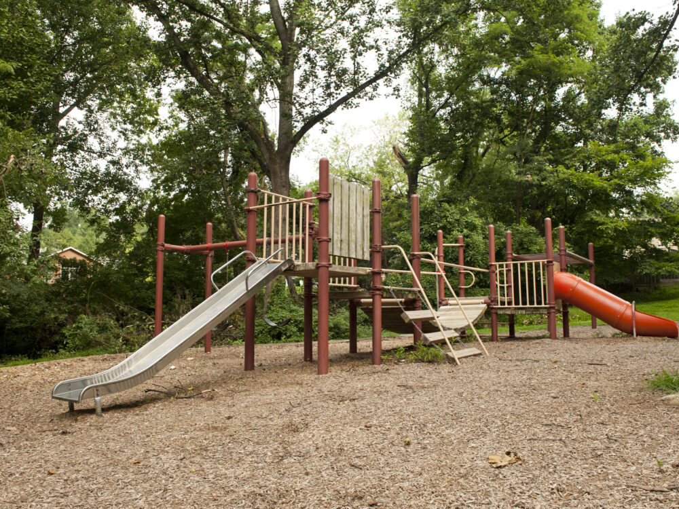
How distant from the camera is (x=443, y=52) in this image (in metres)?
19.8

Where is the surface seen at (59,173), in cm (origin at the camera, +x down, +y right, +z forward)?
(-203, -702, 1322)

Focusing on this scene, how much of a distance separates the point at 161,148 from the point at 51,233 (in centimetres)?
4889

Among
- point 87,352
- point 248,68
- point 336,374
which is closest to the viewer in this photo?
point 336,374

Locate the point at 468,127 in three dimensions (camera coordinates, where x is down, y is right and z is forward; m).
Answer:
(-5.38, 5.50, 22.03)

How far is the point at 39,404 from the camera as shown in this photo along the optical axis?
16.8 feet

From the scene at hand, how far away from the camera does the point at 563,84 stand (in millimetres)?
21424

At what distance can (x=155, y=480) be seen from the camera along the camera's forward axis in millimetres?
2755

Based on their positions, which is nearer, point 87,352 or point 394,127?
point 87,352

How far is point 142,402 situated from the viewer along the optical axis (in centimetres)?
487

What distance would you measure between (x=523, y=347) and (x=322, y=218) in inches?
167

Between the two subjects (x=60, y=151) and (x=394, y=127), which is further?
(x=394, y=127)

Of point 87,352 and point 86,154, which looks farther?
point 86,154

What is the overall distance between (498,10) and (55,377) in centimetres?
1605

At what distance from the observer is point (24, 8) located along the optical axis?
1472 cm

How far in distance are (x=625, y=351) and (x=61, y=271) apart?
15.8m

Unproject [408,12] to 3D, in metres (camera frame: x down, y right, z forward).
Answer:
(-7.17, 2.04, 15.40)

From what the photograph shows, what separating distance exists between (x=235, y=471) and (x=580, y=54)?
23947 mm

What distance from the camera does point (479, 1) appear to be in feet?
51.8

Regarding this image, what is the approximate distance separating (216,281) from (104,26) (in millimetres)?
9649

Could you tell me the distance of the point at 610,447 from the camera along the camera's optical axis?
2754 millimetres

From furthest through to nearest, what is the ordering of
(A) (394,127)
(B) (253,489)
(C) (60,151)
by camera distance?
(A) (394,127) → (C) (60,151) → (B) (253,489)

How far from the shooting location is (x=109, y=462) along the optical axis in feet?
10.1
